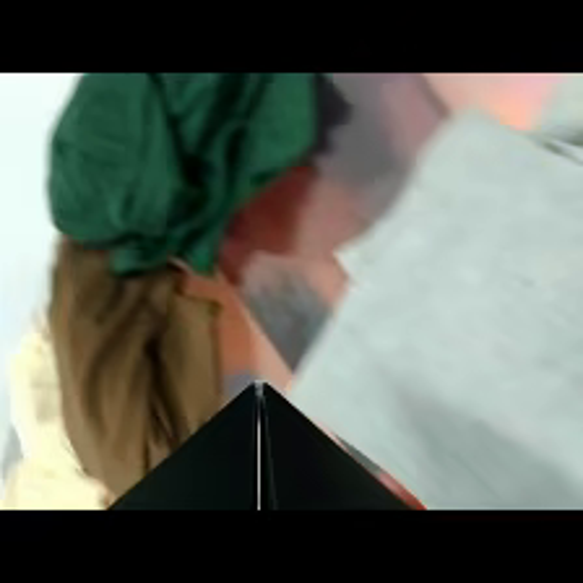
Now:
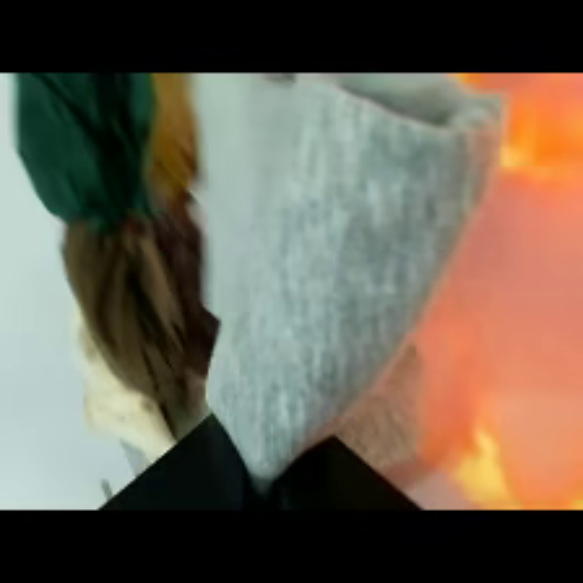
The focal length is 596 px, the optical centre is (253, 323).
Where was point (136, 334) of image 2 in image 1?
[132, 400]
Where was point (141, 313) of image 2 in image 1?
[148, 372]
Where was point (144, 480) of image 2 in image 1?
on the gripper
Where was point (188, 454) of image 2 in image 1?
on the gripper
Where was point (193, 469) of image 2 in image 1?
on the gripper
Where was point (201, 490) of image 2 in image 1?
on the gripper
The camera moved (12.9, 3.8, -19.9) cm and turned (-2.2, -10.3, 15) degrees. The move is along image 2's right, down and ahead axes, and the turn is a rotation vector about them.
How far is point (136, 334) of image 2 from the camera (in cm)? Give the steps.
Match in image 1: (132, 400)
Lens distortion: small
With the camera's turn undone = (132, 400) rotated by (2.2, 10.3, -15) degrees = (260, 390)
Shift in x = 260 - 136 = 124 px
Pixels from centre = 260 - 253 = 7 px
Depth = (focal length * move right - pixels from centre * move ahead) / shift = (596 * 12.9 - 7 * (-19.9)) / 124 = (7688.4 - (-139.3)) / 124 = 7827.7 / 124 = 63.1 cm
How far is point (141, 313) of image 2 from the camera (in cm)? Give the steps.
Match in image 1: (148, 372)
Lens distortion: small
With the camera's turn undone = (148, 372) rotated by (2.2, 10.3, -15) degrees = (268, 360)
Shift in x = 268 - 141 = 127 px
Pixels from centre = 268 - 253 = 15 px
Depth = (focal length * move right - pixels from centre * move ahead) / shift = (596 * 12.9 - 15 * (-19.9)) / 127 = (7688.4 - (-298.5)) / 127 = 7986.9 / 127 = 62.9 cm
